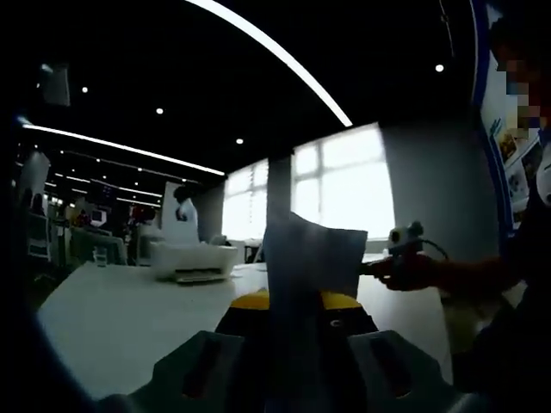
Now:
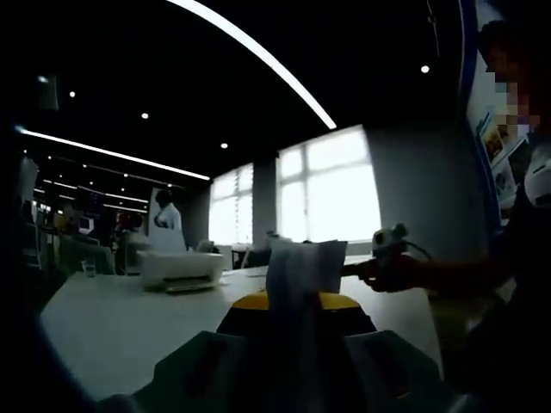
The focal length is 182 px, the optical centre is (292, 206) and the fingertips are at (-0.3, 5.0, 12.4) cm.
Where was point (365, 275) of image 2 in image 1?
[380, 273]
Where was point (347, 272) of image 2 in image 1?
[363, 270]
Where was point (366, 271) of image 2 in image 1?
[378, 270]
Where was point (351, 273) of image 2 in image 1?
[366, 271]
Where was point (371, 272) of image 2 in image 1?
[386, 270]
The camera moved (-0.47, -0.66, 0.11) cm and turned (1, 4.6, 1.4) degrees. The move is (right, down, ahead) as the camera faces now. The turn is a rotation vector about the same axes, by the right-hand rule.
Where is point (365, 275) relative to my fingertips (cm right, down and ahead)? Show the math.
Match in image 1: (380, 273)
Lens distortion: too large to triangulate
Depth by eye ~ 32.2 cm
Right of the camera ~ 14.5 cm
Down from the camera ~ 13.6 cm
Offset = (right, down, depth) - fingertips = (14.5, 13.6, 32.2) - (-0.3, 5.0, 12.4) = (14.8, 8.6, 19.8) cm
Is that point where the fingertips would close? no
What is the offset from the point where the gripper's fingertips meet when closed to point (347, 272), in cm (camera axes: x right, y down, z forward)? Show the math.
Match in image 1: (363, 270)
Lens distortion: small
Corrected for the turn = (363, 270) rotated by (-1, -4.6, -1.4) degrees = (349, 270)
Shift in x = 349 - 347 = 2 px, too small to triangulate
Depth by eye ~ 32.6 cm
Right of the camera ~ 10.7 cm
Down from the camera ~ 12.7 cm
Offset = (right, down, depth) - fingertips = (10.7, 12.7, 32.6) - (-0.3, 5.0, 12.4) = (11.0, 7.7, 20.2) cm
Is that point where the fingertips would close? no
